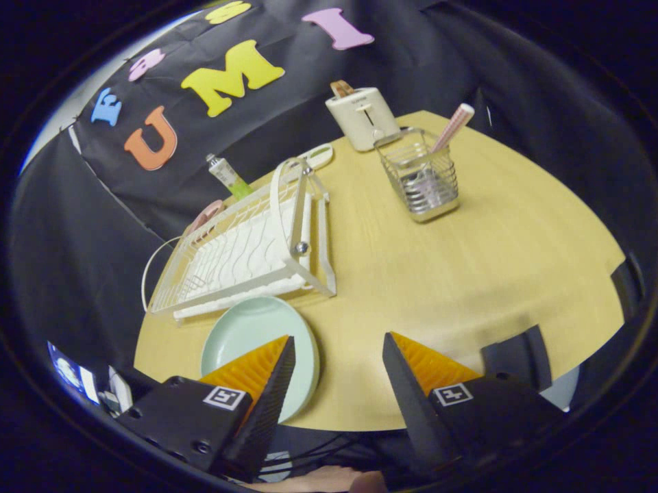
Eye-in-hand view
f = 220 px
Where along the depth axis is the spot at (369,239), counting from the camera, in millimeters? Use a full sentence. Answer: Relative to the camera, the spot at (369,239) sits at a depth of 278 mm.
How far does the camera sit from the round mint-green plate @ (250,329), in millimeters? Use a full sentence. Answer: The round mint-green plate @ (250,329) lies at roughly 259 mm from the camera.
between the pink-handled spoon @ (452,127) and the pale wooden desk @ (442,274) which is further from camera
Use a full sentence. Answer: Comparing how far the pink-handled spoon @ (452,127) and the pale wooden desk @ (442,274) are from the camera, the farther is the pale wooden desk.
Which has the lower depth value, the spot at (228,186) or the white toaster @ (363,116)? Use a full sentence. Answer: From the camera's viewpoint, the closer of the spot at (228,186) and the white toaster @ (363,116) is the white toaster @ (363,116).
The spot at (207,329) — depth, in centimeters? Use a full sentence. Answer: The estimated depth of the spot at (207,329) from the camera is 32.5 cm.
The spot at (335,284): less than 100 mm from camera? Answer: nope
